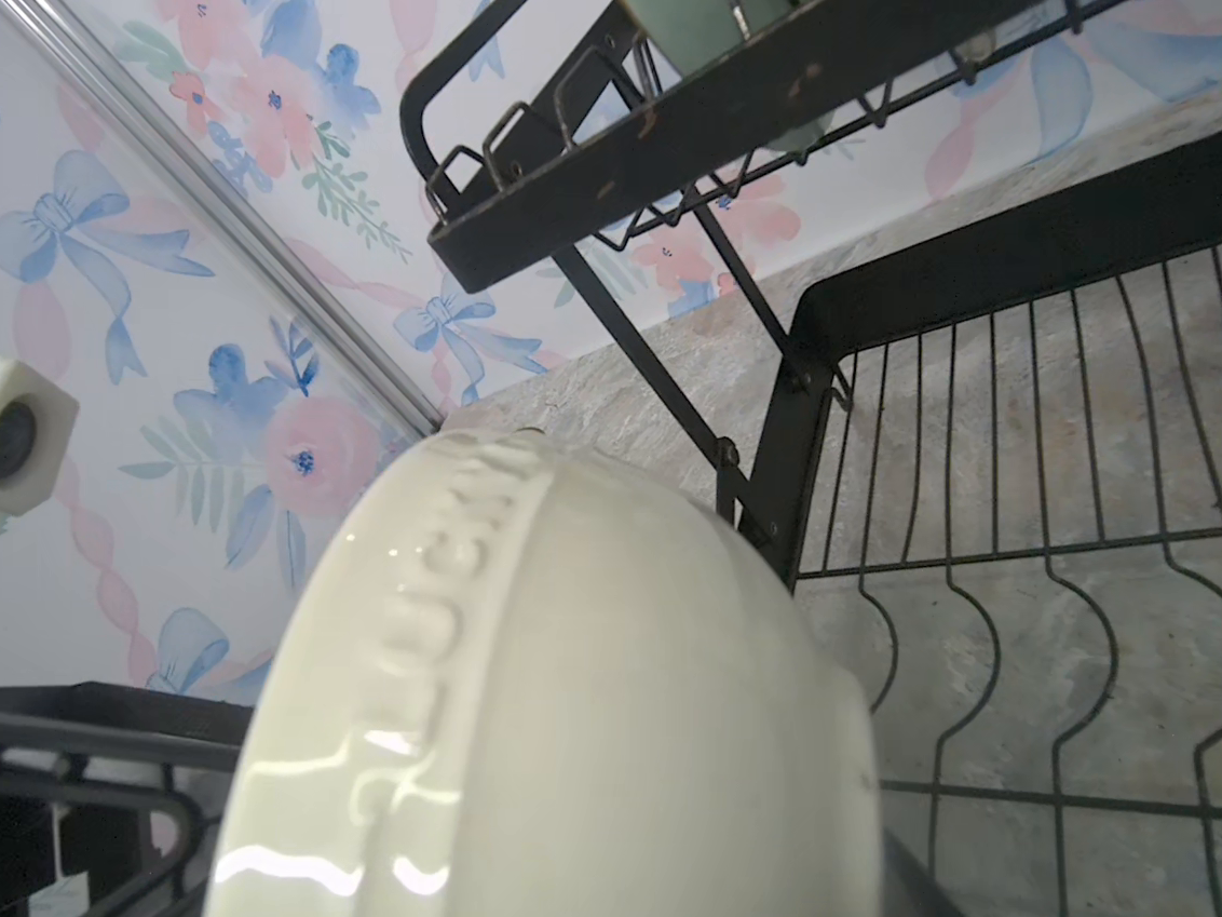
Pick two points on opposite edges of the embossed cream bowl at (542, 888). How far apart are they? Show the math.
True size ≈ 6.8 cm
Edge pixels: (239, 767), (873, 767)
Size in pixels = 873 - 239 = 634 px
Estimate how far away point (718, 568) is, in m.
0.085
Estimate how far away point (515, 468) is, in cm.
9.2
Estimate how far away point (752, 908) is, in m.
0.067
